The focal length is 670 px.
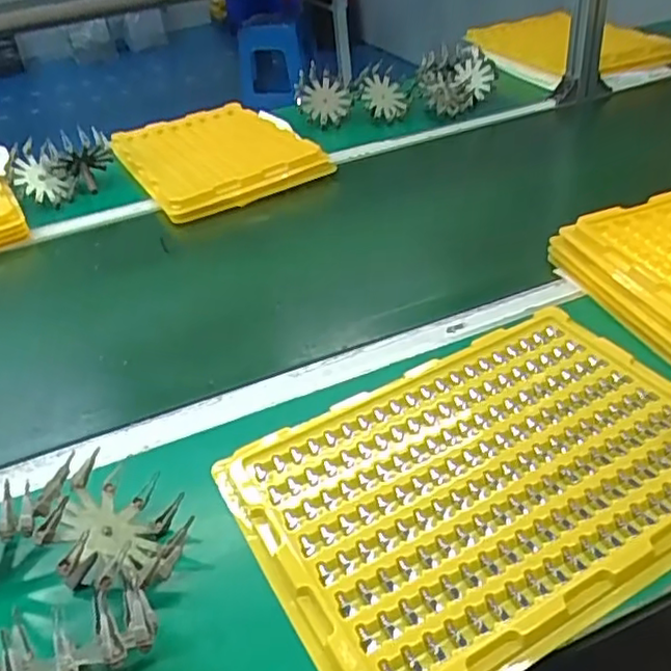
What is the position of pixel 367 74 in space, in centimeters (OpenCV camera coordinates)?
(5.2, -42.6, 109.1)

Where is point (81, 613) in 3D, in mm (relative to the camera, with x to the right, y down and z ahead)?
(-181, 198, 476)

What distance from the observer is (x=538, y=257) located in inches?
44.34

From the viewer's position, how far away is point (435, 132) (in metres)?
1.055

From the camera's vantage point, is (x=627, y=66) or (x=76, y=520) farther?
(x=627, y=66)

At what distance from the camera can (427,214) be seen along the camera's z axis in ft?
3.395

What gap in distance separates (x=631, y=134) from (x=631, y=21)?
177mm

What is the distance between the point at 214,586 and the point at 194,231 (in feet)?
1.837

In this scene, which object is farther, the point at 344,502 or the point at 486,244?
the point at 486,244

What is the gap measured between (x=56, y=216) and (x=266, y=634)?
723 mm

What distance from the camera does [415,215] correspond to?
1036 millimetres

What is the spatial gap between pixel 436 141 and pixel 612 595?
779mm

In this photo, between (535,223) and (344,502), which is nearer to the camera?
(344,502)

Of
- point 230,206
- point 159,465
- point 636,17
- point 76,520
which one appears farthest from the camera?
point 636,17

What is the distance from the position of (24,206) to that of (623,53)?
3.181ft

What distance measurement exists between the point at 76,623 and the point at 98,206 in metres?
0.711

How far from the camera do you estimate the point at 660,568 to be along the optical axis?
445 millimetres

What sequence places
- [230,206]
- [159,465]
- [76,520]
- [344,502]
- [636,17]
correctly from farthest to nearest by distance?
[636,17] > [230,206] > [159,465] > [344,502] > [76,520]

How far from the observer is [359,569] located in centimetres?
46.8

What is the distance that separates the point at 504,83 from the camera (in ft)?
3.603

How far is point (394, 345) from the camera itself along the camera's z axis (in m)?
0.668

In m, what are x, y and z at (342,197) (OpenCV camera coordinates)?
(0.010, -0.207, 1.007)

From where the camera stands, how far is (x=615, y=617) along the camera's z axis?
43.0 centimetres
